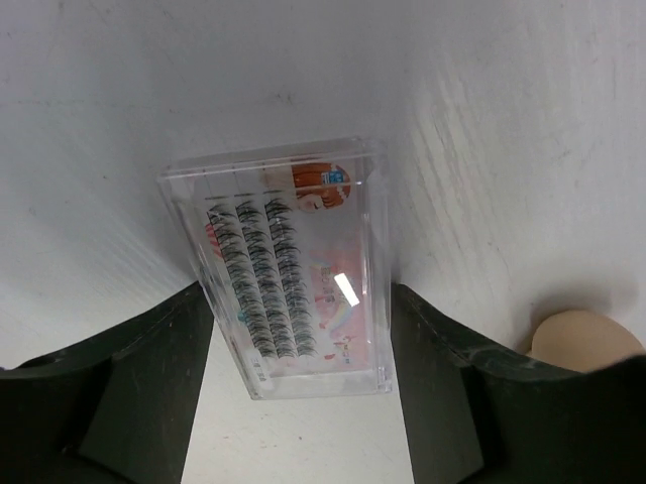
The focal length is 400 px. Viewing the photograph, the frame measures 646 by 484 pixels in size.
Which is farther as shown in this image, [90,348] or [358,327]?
[358,327]

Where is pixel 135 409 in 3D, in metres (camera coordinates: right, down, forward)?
(-0.038, 0.035, 0.084)

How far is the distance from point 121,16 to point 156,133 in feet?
0.094

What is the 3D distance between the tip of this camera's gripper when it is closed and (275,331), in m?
0.020

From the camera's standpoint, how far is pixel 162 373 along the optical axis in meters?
0.097

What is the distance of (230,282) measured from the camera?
139 millimetres

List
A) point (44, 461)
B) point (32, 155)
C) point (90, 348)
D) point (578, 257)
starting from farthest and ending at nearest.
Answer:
point (578, 257) > point (32, 155) > point (90, 348) > point (44, 461)

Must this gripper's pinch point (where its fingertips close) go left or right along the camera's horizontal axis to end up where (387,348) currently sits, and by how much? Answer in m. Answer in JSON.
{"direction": "right", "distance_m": 0.035}

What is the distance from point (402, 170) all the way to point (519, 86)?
37 mm

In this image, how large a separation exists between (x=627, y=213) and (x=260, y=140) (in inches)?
4.69

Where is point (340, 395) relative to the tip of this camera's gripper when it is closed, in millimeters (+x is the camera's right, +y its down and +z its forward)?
(18, 58, 49)

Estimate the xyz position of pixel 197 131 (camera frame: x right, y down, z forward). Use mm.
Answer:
(-32, -31, 109)

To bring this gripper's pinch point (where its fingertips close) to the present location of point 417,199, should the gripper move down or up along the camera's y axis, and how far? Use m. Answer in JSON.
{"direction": "up", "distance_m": 0.031}

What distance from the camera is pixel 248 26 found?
0.092 m

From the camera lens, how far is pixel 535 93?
0.336ft

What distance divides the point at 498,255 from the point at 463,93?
62 mm

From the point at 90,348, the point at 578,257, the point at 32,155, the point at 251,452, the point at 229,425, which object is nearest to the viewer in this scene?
the point at 90,348

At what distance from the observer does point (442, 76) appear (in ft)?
0.327

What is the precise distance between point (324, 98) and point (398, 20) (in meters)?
0.025

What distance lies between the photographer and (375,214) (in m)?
0.123

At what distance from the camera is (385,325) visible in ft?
0.505

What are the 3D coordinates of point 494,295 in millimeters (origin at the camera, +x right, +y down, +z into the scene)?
(69, 19, 152)

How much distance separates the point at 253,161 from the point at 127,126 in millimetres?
36

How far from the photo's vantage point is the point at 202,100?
0.103m

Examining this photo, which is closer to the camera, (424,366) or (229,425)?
(424,366)

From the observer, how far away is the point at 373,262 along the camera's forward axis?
0.442 ft

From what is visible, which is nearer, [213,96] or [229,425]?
[213,96]
